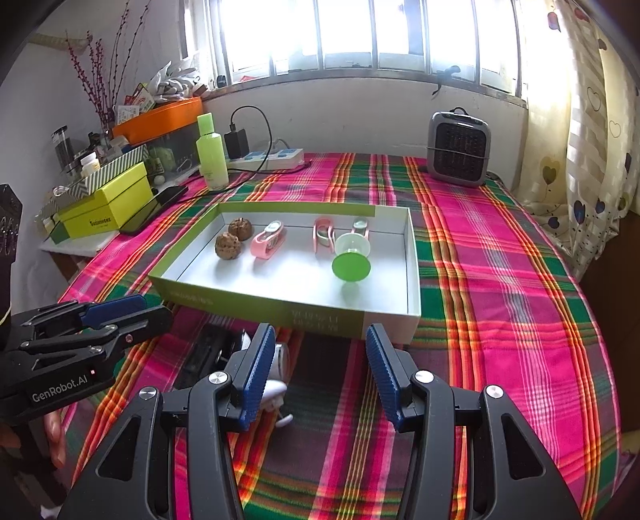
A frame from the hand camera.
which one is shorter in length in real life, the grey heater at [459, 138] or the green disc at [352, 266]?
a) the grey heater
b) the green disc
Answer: b) the green disc
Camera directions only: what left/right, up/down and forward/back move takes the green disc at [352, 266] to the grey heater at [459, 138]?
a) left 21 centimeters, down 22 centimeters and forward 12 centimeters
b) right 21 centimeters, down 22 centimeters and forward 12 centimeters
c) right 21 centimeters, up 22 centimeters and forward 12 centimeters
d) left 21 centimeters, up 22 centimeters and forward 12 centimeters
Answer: c) right 21 centimeters, up 22 centimeters and forward 12 centimeters
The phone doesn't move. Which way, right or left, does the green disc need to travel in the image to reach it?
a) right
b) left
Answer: b) left
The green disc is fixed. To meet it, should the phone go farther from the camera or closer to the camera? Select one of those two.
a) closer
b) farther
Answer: a) closer
